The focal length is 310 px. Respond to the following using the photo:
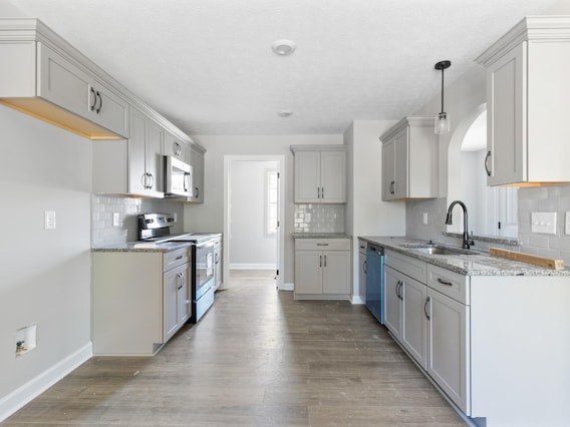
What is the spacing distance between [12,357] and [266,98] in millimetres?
2963

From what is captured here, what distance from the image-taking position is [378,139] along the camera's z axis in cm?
416

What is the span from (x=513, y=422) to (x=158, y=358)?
2.41 metres

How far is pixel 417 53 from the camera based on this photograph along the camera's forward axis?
2413mm

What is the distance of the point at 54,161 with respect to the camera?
2.11 meters

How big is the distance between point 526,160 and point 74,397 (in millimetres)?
3081

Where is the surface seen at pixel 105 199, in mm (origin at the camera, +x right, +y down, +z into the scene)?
(-1637, -124, 2735)

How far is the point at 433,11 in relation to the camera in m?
1.91

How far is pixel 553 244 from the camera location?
1874 mm

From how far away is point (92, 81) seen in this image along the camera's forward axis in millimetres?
2050

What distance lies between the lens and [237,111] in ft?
12.2

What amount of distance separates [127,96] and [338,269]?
125 inches

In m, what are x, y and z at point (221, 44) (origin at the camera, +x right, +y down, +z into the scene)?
(-0.47, -1.23, 2.22)

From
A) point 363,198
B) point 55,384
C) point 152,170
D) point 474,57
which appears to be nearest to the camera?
point 55,384

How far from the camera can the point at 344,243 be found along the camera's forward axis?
165 inches

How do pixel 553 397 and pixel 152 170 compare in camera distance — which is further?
pixel 152 170

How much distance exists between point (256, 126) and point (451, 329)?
3.46 meters

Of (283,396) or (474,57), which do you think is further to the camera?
(474,57)

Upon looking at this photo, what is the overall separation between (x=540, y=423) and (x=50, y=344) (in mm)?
3040

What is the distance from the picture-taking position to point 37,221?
196 cm

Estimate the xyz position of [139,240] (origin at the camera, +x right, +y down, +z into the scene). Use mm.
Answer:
(-1593, 291, 3301)

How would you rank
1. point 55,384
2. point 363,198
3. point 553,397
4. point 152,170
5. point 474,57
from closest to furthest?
point 553,397
point 55,384
point 474,57
point 152,170
point 363,198

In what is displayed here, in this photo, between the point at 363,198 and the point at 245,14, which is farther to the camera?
the point at 363,198
